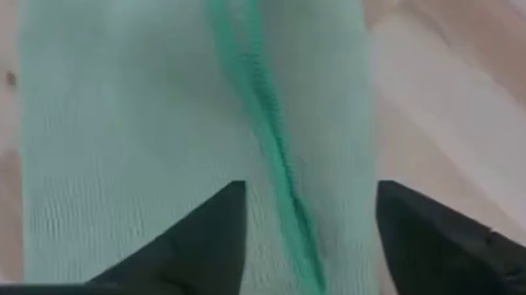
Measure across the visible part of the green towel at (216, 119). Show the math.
Actual span ≈ 15.8 cm
Opposite edges: (23, 122), (369, 118)
Apparent span = √((369 - 23)² + (122 - 118)²) = 346 px
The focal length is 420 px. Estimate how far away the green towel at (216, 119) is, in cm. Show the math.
Distance from the camera = focal length · actual span / apparent span = 420 · 15.8 / 346 = 19.2 cm
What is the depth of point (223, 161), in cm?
19.0
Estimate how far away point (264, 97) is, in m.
0.194
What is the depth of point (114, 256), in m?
0.180
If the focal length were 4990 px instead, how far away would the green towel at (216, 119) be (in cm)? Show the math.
Distance from the camera = focal length · actual span / apparent span = 4990 · 15.8 / 346 = 227.9 cm
